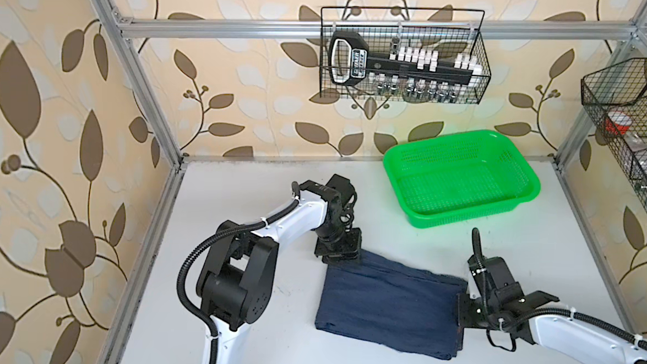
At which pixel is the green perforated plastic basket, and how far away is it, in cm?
(440, 179), 117.4 cm
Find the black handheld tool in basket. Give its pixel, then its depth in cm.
(350, 62), 86.7 cm
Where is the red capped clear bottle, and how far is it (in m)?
(618, 123), 0.823 m
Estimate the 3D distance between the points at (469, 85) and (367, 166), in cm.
43.3
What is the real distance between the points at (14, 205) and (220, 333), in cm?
42.1
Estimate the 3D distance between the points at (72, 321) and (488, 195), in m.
1.04
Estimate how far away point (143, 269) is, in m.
1.04
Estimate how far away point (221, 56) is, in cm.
99.6
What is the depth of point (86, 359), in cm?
85.7
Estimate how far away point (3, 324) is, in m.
0.68
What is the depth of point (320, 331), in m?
0.88
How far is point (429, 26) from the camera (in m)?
0.92
